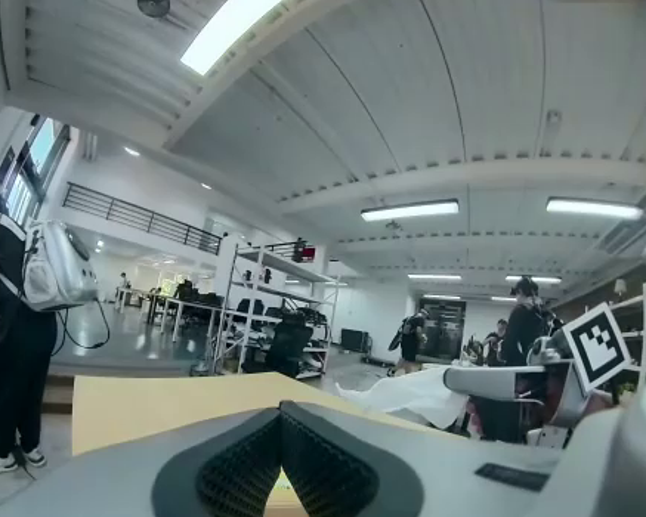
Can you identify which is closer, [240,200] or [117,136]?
[117,136]

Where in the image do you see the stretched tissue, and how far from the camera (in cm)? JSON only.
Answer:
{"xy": [410, 390], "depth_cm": 22.5}

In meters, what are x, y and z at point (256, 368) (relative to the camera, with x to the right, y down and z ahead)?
(-0.690, 1.180, 2.118)

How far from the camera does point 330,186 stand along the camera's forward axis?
3065 millimetres

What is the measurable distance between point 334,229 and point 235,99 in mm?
2976

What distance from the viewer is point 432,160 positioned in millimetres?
2318

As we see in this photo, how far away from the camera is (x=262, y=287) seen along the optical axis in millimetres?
2783

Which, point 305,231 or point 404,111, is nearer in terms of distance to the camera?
point 404,111

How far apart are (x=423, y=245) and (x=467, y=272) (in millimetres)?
1943

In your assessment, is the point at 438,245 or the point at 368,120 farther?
the point at 438,245

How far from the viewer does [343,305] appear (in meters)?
6.05

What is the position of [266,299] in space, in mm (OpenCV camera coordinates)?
(-1644, 1187, 6350)

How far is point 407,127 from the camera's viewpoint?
1.97 m

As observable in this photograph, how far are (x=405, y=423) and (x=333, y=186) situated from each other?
9.219 ft

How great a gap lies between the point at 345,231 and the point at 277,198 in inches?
60.92

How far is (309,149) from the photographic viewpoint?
2.40 meters

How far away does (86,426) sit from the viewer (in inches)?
9.11

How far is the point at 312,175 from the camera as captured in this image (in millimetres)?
2836
